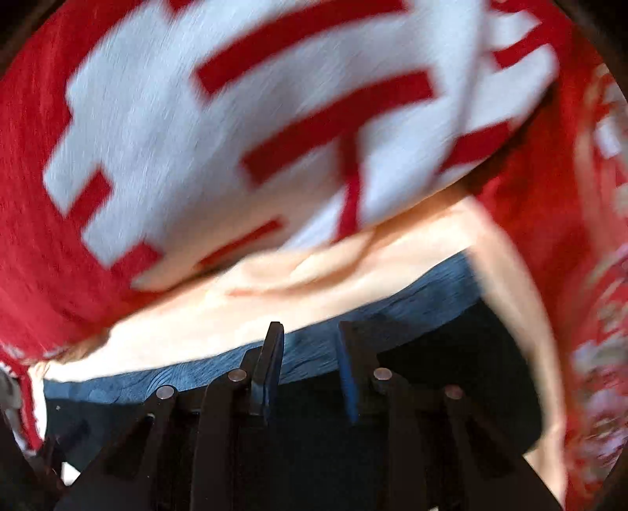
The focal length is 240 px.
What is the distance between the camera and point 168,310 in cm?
17.8

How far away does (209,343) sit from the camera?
0.538 feet

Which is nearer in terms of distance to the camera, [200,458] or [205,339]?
[200,458]

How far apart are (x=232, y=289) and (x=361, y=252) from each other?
9.0cm

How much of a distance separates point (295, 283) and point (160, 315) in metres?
0.129

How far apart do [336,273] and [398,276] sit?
4.0cm

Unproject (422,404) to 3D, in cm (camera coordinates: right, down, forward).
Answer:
(3.8, 4.7, 6.6)

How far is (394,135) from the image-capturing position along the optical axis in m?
0.104

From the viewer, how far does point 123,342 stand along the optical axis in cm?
18.3

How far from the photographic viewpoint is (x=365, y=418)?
64mm

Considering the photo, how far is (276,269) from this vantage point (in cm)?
15.2

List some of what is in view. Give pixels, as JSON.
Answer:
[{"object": "pants", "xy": [314, 452]}]

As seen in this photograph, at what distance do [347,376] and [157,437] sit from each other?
68 mm

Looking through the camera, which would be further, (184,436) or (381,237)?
(381,237)

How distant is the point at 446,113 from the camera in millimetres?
91

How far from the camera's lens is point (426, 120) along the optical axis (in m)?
0.096

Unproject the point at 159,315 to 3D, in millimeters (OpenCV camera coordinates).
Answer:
(-132, 43, 179)

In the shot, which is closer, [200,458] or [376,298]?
[200,458]
